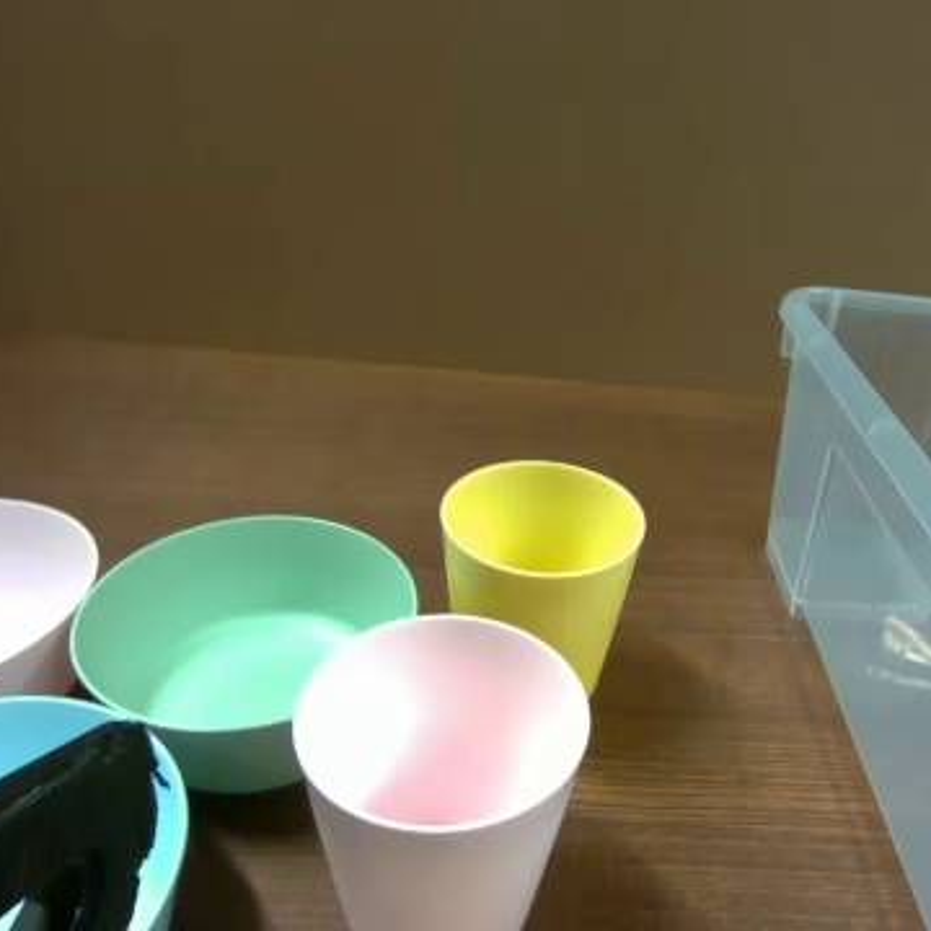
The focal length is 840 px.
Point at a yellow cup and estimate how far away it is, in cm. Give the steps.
Pixel: (541, 518)
Edge pixels: (444, 531), (625, 592)
Apparent span = sqrt((625 - 444)^2 + (592 - 531)^2) = 191 px
Physical span: about 7.3 cm
Distance = focal length * physical span / apparent span = 840 * 7.3 / 191 = 32.1 cm
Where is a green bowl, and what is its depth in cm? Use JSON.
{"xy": [213, 619], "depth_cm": 35.0}
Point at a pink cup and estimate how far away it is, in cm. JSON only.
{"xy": [443, 709], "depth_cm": 26.4}
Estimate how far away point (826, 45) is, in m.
0.51
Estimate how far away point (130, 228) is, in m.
0.57
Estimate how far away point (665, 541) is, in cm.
45.1
